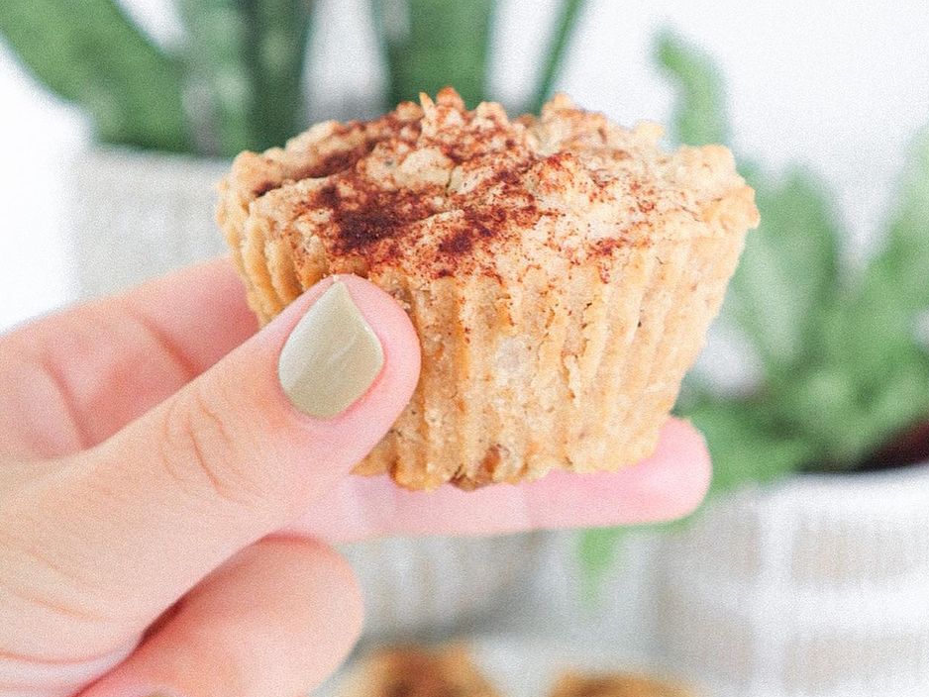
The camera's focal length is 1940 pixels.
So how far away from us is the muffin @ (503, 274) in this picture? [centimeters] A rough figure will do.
23
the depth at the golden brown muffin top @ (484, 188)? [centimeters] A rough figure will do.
24
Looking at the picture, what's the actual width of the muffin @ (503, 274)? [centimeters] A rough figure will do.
6
